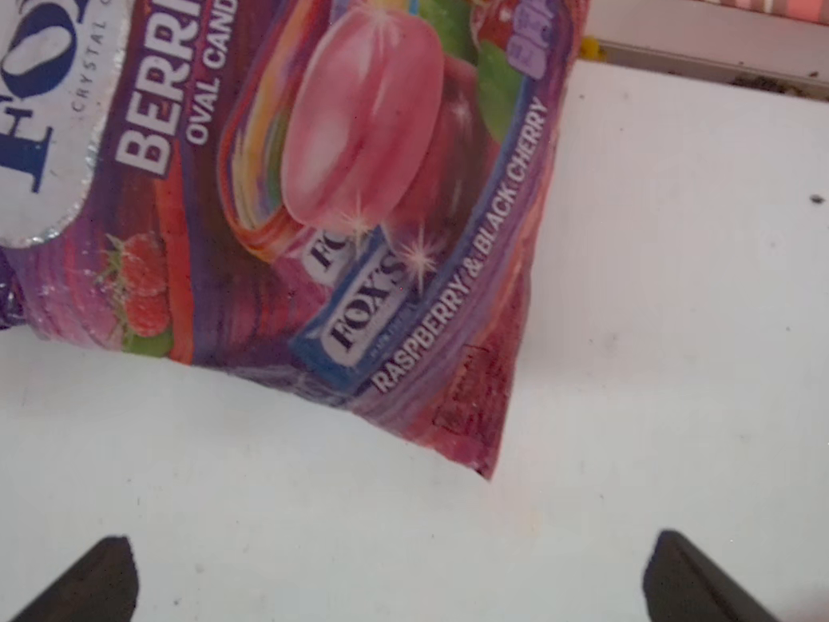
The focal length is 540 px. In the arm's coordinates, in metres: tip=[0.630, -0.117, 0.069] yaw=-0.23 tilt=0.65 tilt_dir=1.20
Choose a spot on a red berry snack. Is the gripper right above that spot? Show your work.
Red berry snack: pixel (257, 166)
Going straight down, the gripper lands at: (357, 506)
Gap right in the picture ≈ -0.025 m
Gap up in the picture ≈ 0.076 m
Picture right, in the arm's axes = (cos(yaw), sin(yaw)) = (cos(-0.23), sin(-0.23)) = (0.974, -0.228)
Picture up, in the arm's axes = (-sin(yaw), cos(yaw)) = (0.228, 0.974)
Move = gap right × picture right + gap up × picture up = -0.025 × (0.974, -0.228) + 0.076 × (0.228, 0.974) = (-0.007, 0.080) m
New position = tip + move = (0.630, -0.117) + (-0.007, 0.080) = (0.623, -0.037) m
Length of the move = √((-0.007)² + 0.080²) = 0.080 m
Lined up (within 0.02 m)? 0.080 ≥ 0.02, so no
